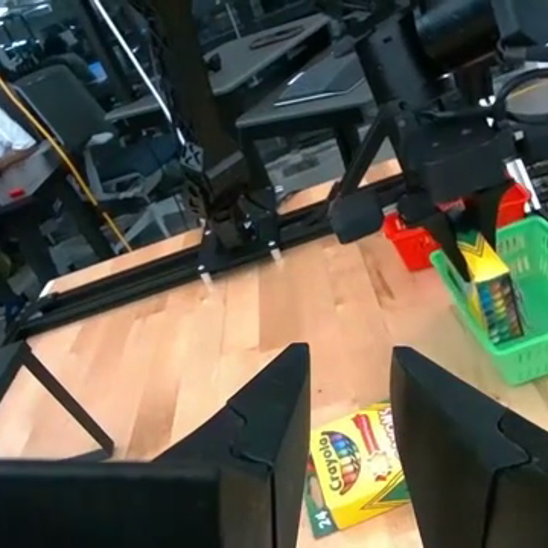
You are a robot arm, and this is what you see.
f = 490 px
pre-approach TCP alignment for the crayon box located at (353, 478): 2.8 cm right, 20.3 cm down
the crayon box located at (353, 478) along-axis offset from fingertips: 19.0 cm
